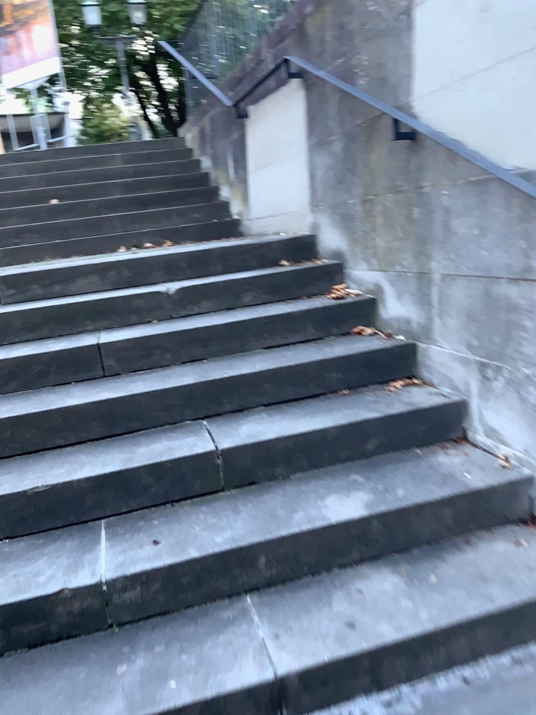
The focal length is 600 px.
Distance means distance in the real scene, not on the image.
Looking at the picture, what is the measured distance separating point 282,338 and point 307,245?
78cm

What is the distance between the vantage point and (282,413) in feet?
7.15

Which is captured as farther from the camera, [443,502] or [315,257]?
[315,257]

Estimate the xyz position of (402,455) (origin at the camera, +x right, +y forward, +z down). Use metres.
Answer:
(0.46, 2.05, 0.36)

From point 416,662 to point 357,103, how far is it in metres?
2.23

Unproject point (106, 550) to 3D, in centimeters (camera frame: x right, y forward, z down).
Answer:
(-45, 168, 56)

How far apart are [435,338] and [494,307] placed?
39cm

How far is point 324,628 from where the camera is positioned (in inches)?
58.3

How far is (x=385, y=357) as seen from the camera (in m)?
2.35

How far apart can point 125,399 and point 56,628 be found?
820 millimetres

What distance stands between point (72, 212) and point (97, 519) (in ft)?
11.0

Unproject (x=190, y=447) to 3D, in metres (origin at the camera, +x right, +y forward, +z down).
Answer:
(-0.25, 1.96, 0.32)

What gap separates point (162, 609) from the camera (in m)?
1.59

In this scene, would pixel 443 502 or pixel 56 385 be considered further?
pixel 56 385

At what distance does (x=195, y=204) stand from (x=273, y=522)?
145 inches

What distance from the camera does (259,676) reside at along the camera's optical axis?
1.35m

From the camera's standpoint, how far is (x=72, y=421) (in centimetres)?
210

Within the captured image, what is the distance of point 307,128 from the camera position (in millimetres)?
3244

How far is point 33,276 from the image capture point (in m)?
3.01

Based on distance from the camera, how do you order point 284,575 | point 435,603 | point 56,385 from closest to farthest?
point 435,603 → point 284,575 → point 56,385

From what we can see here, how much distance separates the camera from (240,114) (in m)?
4.55

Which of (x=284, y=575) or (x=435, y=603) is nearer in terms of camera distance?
(x=435, y=603)

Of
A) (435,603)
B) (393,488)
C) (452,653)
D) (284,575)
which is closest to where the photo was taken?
(452,653)
